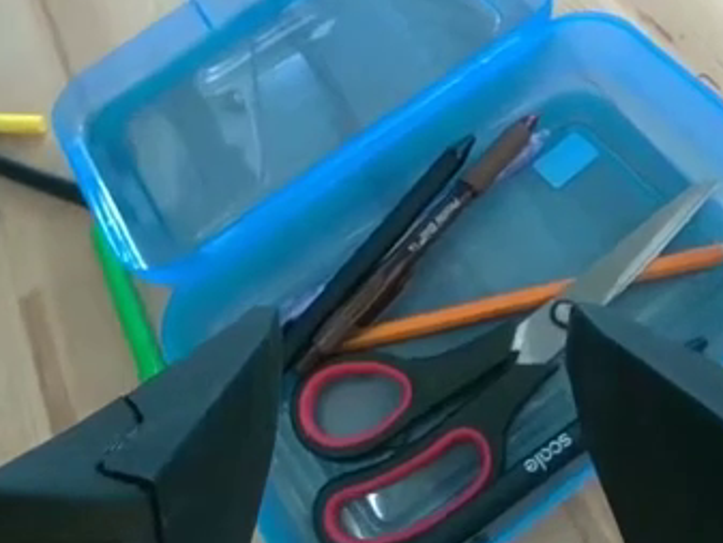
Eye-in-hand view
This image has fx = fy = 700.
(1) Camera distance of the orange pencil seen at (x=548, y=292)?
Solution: 262 millimeters
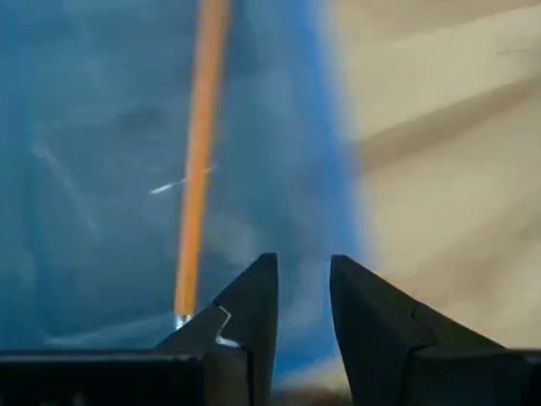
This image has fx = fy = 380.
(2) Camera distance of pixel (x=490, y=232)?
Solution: 213 millimeters
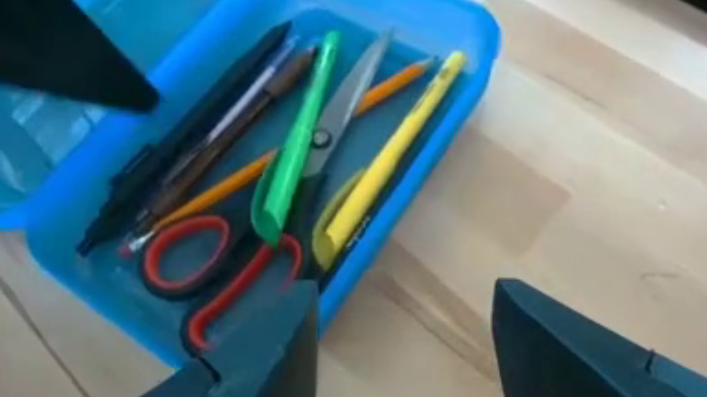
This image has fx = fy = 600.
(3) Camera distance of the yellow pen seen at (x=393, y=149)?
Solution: 289 millimeters
